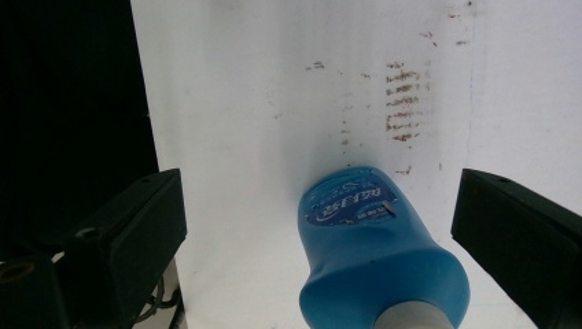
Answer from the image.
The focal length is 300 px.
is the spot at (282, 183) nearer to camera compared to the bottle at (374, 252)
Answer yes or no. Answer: No
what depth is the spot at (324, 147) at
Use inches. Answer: 11.3 inches
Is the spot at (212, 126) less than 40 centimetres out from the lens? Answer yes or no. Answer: Yes
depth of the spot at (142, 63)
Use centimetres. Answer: 27.4 centimetres
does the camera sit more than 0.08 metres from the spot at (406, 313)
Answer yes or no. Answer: Yes
